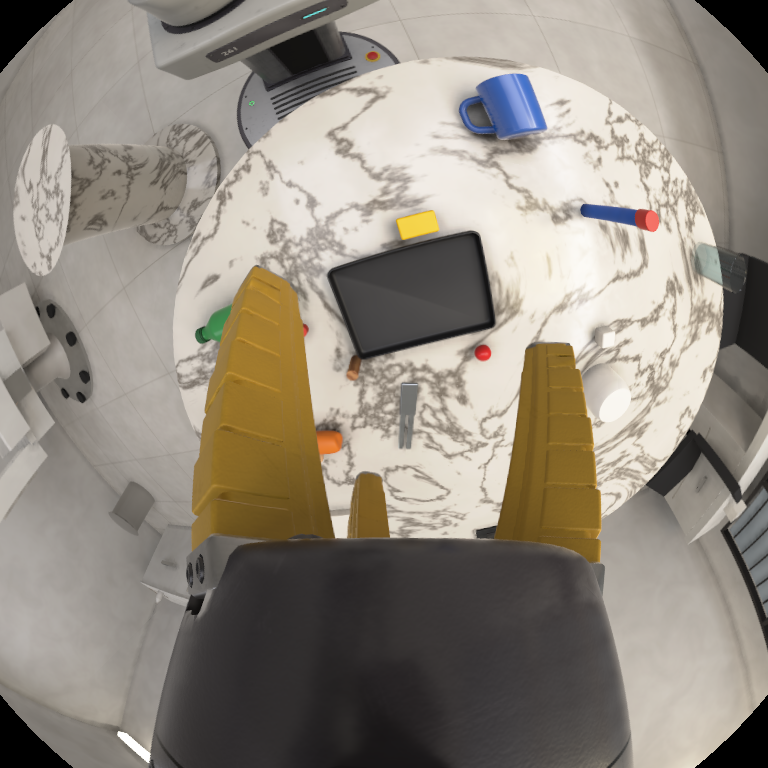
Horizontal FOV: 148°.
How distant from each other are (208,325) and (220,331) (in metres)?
0.029

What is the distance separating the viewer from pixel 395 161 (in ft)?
1.047

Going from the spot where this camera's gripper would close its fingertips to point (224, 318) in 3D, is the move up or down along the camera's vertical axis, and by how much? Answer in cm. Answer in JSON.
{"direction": "up", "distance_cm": 10.0}

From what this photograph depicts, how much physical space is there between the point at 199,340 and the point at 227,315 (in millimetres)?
89

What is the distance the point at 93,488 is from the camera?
2157 mm

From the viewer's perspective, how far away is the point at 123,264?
109.5cm

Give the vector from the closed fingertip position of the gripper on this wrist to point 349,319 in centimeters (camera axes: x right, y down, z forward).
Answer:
(-5.9, -9.9, 30.9)

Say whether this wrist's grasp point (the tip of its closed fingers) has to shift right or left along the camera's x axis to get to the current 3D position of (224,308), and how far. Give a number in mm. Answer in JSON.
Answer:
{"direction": "left", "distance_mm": 252}

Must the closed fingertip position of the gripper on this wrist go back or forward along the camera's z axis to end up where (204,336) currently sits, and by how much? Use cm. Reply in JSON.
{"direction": "forward", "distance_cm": 29.3}

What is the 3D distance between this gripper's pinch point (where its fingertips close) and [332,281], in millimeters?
319

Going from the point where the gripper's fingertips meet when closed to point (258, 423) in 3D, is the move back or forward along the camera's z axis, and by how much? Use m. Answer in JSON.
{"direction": "back", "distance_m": 0.081}

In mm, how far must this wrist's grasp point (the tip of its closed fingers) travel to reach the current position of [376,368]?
361

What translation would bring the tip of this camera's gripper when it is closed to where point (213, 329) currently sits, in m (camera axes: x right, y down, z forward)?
(-0.270, -0.085, 0.268)

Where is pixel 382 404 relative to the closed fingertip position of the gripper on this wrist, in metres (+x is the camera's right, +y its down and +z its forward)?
(-0.009, 0.036, 0.399)

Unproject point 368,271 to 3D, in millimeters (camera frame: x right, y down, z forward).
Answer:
(-22, -161, 405)

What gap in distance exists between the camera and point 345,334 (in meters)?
0.463

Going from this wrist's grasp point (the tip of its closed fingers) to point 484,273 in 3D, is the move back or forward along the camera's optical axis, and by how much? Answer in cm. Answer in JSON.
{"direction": "forward", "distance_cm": 25.5}

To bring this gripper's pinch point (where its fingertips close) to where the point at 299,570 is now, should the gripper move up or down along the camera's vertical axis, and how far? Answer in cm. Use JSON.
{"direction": "down", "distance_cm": 2.0}

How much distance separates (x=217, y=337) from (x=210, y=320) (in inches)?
1.17

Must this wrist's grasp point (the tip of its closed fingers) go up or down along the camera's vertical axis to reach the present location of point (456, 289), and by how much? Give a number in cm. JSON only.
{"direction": "up", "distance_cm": 14.0}
